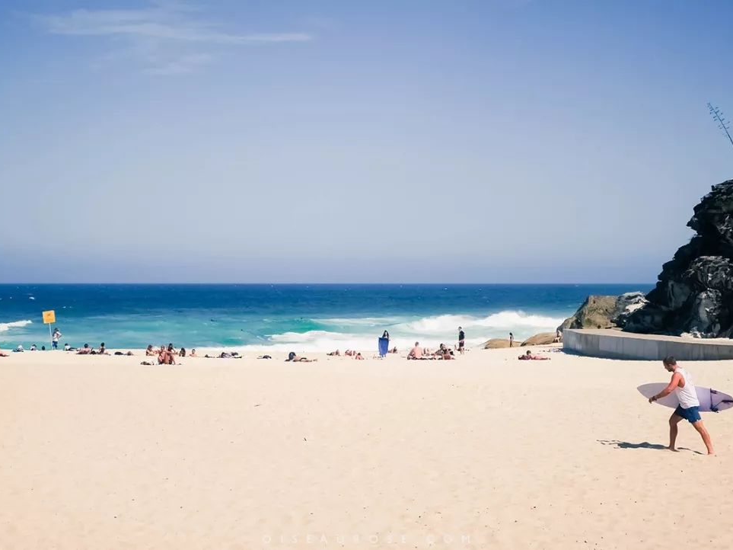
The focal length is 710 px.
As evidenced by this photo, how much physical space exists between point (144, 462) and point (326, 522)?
4.36 metres

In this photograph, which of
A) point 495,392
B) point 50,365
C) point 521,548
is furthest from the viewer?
point 50,365

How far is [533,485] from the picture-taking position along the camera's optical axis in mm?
10071

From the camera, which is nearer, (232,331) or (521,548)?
(521,548)

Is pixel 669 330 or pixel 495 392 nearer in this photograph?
pixel 495 392

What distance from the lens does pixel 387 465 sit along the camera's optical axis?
37.4 ft

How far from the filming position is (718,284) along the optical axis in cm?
2723

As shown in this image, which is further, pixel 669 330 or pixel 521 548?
pixel 669 330

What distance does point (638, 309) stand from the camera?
104 feet

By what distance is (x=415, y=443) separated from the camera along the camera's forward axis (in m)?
12.7

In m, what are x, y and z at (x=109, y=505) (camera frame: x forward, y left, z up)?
(9.87, 3.59, -3.22)

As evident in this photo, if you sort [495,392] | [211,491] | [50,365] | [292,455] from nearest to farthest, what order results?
[211,491]
[292,455]
[495,392]
[50,365]

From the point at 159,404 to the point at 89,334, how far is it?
2023 inches

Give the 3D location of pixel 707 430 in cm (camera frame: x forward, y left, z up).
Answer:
(1264, -609, -278)

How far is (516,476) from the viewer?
415 inches

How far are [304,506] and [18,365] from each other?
18253 millimetres

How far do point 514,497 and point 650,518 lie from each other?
1759 mm

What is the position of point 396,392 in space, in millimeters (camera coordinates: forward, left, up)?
(17719, -762, -2948)

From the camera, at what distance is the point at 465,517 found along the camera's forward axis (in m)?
8.98

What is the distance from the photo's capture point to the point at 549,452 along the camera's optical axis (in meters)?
11.8

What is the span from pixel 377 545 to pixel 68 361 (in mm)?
22193

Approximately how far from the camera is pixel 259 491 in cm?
1030

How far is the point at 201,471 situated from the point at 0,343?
4968 centimetres
